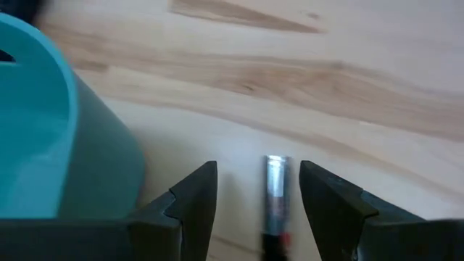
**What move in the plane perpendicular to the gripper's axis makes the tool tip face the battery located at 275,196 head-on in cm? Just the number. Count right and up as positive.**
(0.9, -1.5)

